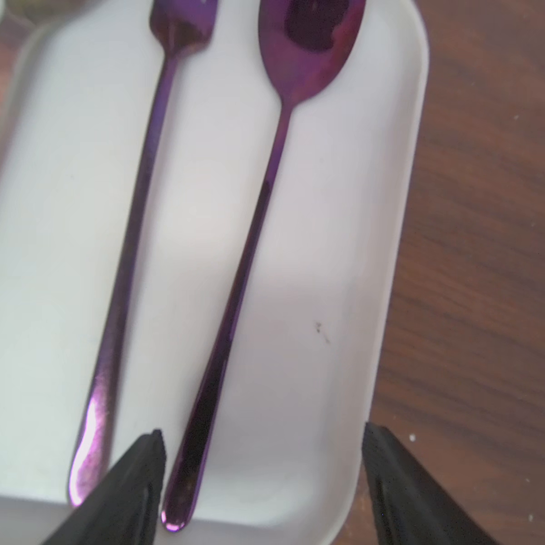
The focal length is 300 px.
In the gripper's own frame, the purple fork at (133,226)'s up/down displacement from the approach line is 52 mm up.
In the gripper's own frame, the purple spoon at (248,265)'s up/down displacement from the approach line is 39 mm up.
The approach-axis offset between the TCP and the purple fork at (133,226) is 45 mm.
Only counting the approach direction, the purple spoon at (248,265) is forward of the fingertip plane by 44 mm.
